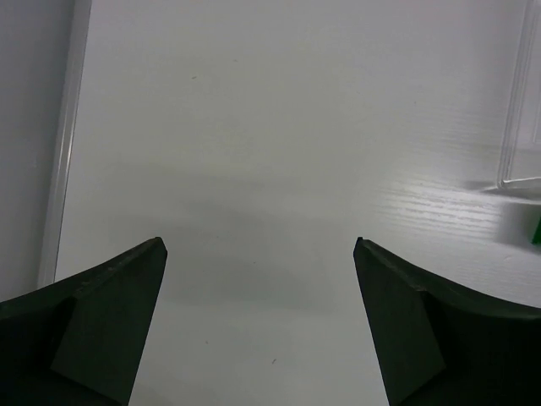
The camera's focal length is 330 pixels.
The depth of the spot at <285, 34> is 290 millimetres.
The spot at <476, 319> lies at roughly 60 millimetres from the camera.
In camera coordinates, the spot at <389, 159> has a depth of 272 millimetres.
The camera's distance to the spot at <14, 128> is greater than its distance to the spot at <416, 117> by 102 millimetres.
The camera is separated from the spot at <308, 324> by 284 millimetres.
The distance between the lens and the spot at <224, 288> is 300 millimetres.
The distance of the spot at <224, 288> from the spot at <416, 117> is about 220 millimetres.
